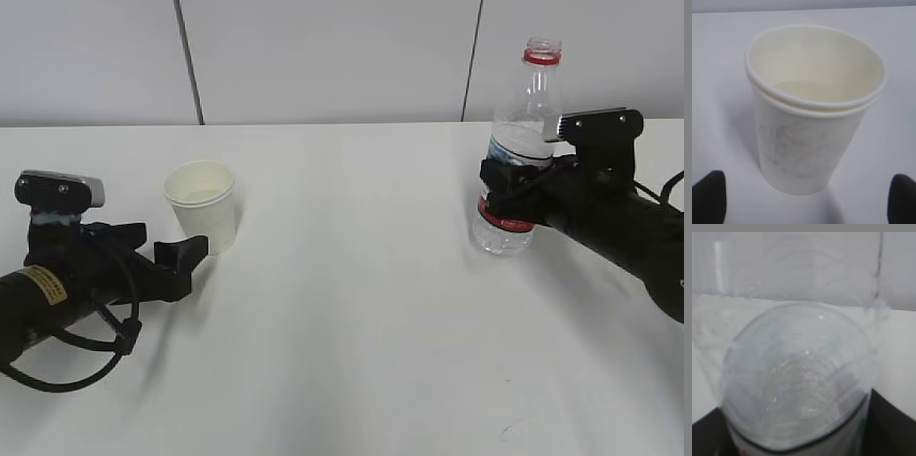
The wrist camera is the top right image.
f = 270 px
pre-approach end effector alignment for the cup at 813,107: right: 1 millimetre / up: 34 millimetres
the cup at 813,107 range from camera: 115 millimetres
